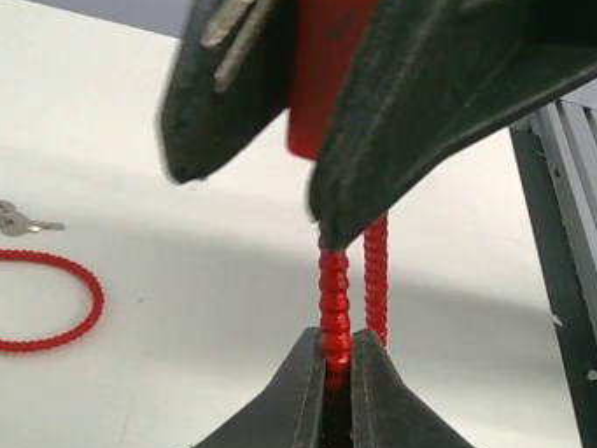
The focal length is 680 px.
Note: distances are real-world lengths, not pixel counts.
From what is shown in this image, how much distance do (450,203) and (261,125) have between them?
15.19 inches

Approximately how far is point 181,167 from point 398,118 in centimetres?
3.4

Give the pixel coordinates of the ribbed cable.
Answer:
[335, 282]

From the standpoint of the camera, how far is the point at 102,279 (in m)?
0.370

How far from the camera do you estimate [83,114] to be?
465 millimetres

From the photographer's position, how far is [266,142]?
1.594 ft

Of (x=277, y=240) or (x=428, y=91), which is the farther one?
(x=277, y=240)

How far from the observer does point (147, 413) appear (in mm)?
319

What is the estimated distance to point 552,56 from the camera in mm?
124

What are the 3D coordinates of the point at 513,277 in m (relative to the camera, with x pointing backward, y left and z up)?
(-0.441, -0.143, -0.035)

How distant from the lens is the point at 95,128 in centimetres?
45.7

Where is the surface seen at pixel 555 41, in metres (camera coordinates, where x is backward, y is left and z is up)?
(-0.127, -0.049, 0.035)

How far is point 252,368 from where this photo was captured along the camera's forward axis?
1.146 ft

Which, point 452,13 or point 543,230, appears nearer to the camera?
point 452,13

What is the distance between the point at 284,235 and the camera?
1.390ft

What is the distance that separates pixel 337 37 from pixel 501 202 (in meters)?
0.421

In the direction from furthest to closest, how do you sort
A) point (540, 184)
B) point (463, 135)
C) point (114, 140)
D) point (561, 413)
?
point (540, 184), point (114, 140), point (561, 413), point (463, 135)

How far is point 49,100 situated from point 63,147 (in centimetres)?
4.9
